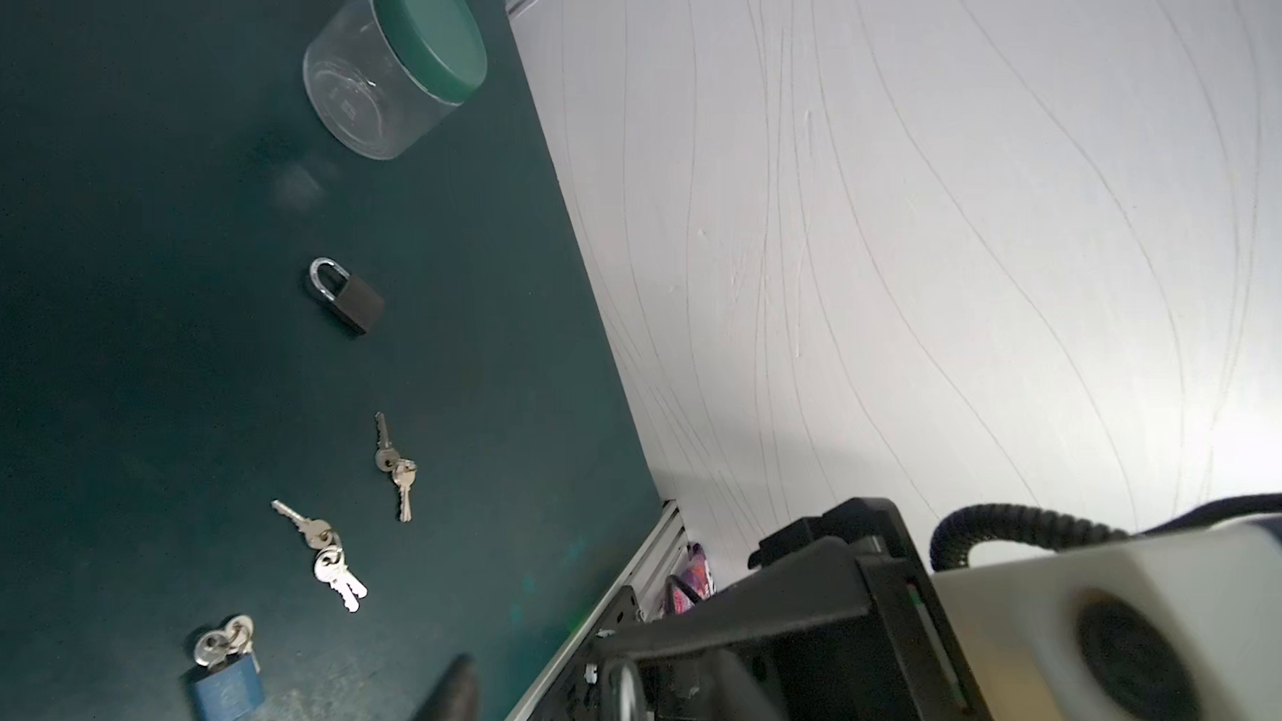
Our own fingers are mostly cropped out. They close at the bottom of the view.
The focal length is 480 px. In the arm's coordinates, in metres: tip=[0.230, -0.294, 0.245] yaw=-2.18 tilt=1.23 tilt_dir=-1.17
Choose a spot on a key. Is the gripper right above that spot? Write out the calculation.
Key: at (406, 470)
Spot straight below the gripper: (133, 678)
Error right in the picture ≈ 0.114 m
Error up in the picture ≈ 0.123 m
Picture right, in the arm's axes = (cos(yaw), sin(yaw)) = (cos(-2.18), sin(-2.18)) = (-0.572, -0.820)
Picture up, in the arm's axes = (-sin(yaw), cos(yaw)) = (0.820, -0.572)
Move = error right × picture right + error up × picture up = 0.114 × (-0.572, -0.820) + 0.123 × (0.820, -0.572) = (0.036, -0.164) m
Goal = tip + move = (0.230, -0.294) + (0.036, -0.164) = (0.266, -0.458) m
Distance to move = √(0.036² + (-0.164)²) = 0.168 m
Lined up (within 0.02 m)? 0.168 ≥ 0.02, so no
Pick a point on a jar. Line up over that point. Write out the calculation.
Jar: at (396, 63)
Spot straight below the gripper: (133, 678)
Error right in the picture ≈ -0.002 m
Error up in the picture ≈ 0.331 m
Picture right, in the arm's axes = (cos(yaw), sin(yaw)) = (cos(-2.18), sin(-2.18)) = (-0.572, -0.820)
Picture up, in the arm's axes = (-sin(yaw), cos(yaw)) = (0.820, -0.572)
Move = error right × picture right + error up × picture up = -0.002 × (-0.572, -0.820) + 0.331 × (0.820, -0.572) = (0.273, -0.188) m
Goal = tip + move = (0.230, -0.294) + (0.273, -0.188) = (0.503, -0.482) m
Distance to move = √(0.273² + (-0.188)²) = 0.331 m
Lined up before moving (within 0.02 m)? 0.331 ≥ 0.02, so no
